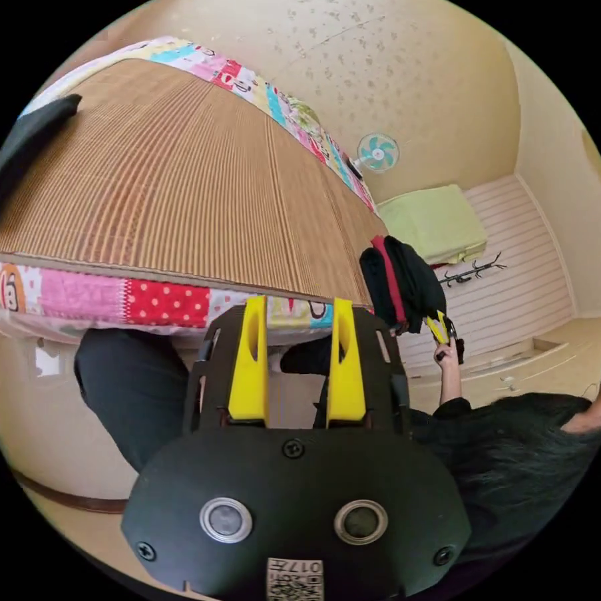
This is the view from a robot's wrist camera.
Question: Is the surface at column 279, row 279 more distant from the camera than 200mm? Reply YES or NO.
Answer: YES

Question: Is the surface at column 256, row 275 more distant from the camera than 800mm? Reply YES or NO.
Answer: NO

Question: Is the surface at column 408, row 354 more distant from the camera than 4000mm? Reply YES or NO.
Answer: NO

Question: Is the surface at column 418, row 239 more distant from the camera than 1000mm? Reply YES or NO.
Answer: YES

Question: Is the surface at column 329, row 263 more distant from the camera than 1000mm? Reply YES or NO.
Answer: NO

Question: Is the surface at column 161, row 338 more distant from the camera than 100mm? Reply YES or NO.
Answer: YES

